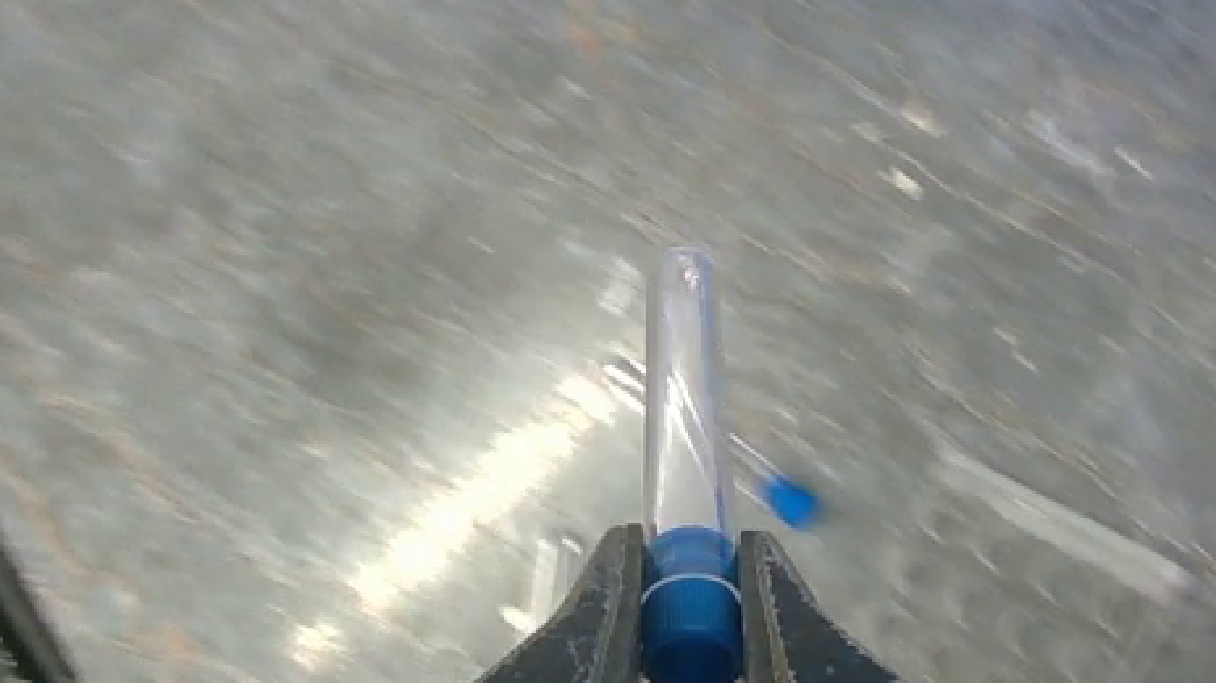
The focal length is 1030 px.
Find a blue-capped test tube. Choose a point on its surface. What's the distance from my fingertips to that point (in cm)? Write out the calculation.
Where the fingertips would meet: at (696, 558), depth ~ 14.9 cm
Blue-capped test tube: at (694, 637), depth ~ 12.0 cm
Ahead = object depth - fingertip depth = 12.0 - 14.9 = -2.9 cm
Right of the fingertips ~ 0.0 cm
Down from the fingertips ~ 0.5 cm
Straight-line distance = sqrt(ahead**2 + right**2 + down**2) = sqrt((-2.9)**2 + 0.0**2 + 0.5**2) = 2.9 cm
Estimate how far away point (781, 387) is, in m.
0.355
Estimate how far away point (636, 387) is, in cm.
36.3
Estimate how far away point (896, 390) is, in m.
0.349
